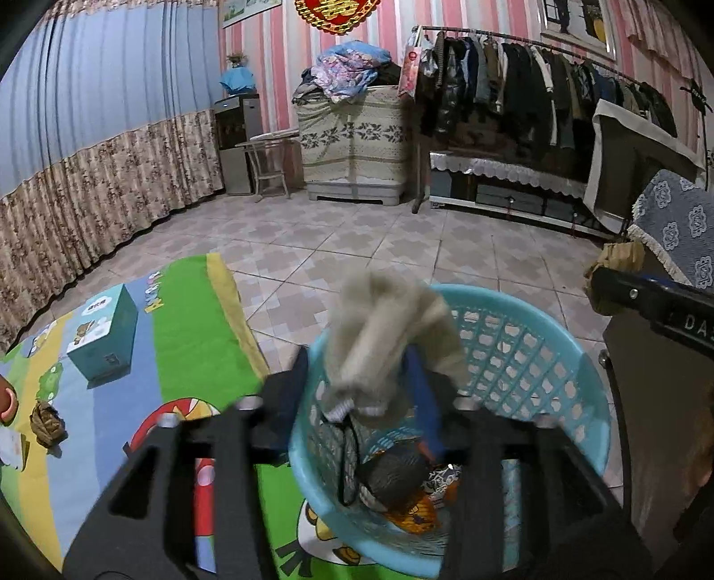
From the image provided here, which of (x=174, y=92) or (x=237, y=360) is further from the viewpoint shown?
(x=174, y=92)

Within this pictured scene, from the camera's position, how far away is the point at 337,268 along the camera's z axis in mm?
1257

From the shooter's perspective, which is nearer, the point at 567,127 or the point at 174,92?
the point at 567,127

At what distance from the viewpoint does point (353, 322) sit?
11.8 cm

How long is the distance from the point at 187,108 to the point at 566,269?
3.276 meters

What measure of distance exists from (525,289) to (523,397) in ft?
3.262

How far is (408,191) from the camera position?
78.44 inches

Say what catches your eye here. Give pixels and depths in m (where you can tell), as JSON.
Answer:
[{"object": "teal box", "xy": [105, 339]}, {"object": "light blue plastic basket", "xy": [558, 384], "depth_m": 0.195}, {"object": "beige cloth", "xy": [388, 330], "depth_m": 0.115}, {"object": "colourful play mat", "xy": [188, 330], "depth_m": 0.250}, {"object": "brown scrap", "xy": [47, 422]}]

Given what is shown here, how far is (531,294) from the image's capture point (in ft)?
3.361

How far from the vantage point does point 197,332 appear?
248 mm

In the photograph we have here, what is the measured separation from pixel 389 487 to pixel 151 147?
9.112ft

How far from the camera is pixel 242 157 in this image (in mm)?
2269

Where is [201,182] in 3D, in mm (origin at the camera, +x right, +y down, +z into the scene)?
(-1573, -1029, 2335)

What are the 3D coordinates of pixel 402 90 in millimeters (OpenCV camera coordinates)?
(280, -1185, 1370)

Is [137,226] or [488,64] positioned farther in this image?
[137,226]

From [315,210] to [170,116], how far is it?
176.7 centimetres

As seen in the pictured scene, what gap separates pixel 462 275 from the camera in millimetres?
1171

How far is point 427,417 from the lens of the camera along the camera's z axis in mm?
76
